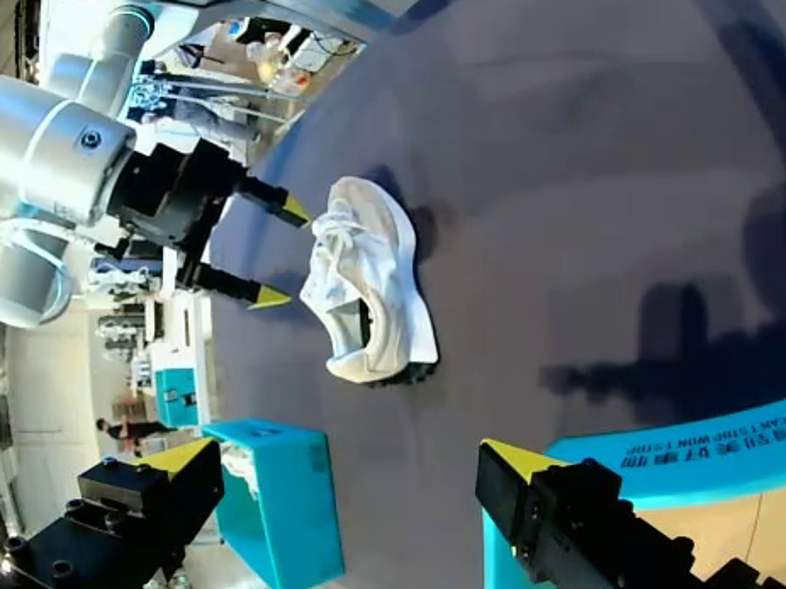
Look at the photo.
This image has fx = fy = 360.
Measured across, the white shoe comes to 0.138 m.
Checking the white shoe against the teal box at <282, 532>, the one with less depth is the white shoe.
